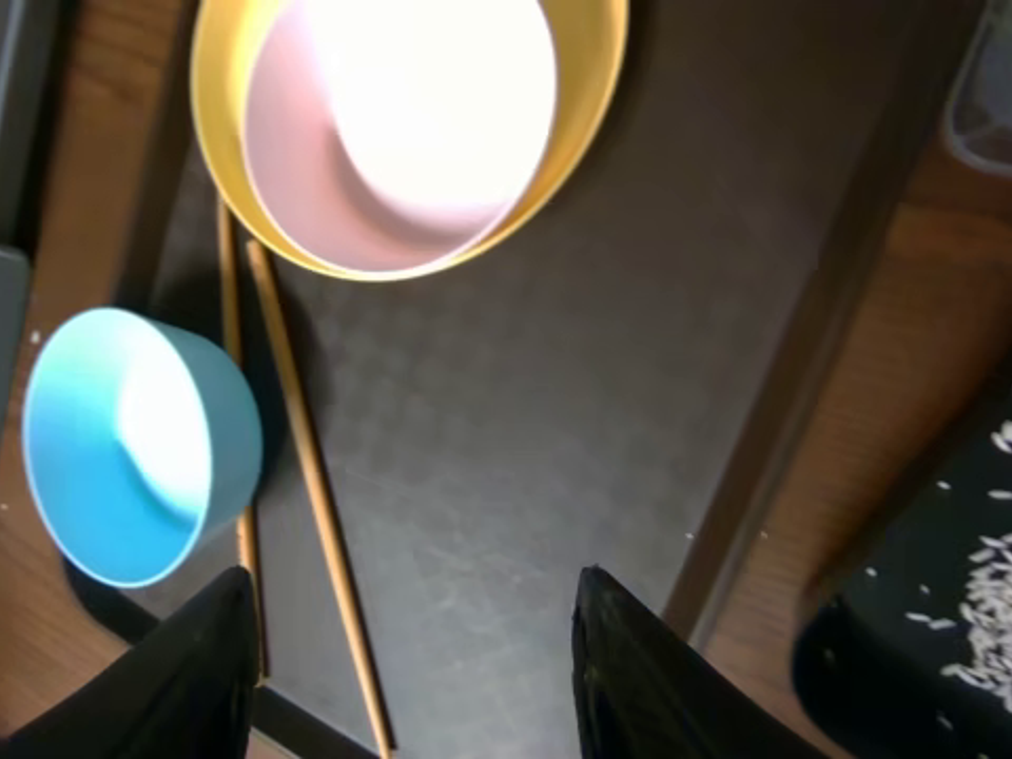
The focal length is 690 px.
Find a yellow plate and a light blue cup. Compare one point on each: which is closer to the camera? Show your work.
Yellow plate: at (597, 45), depth ~ 24.5 cm
Light blue cup: at (144, 435), depth ~ 34.9 cm
Depths: 24.5 < 34.9
Closer: yellow plate
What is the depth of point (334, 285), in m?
0.305
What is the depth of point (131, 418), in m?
0.351
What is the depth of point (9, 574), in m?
0.396
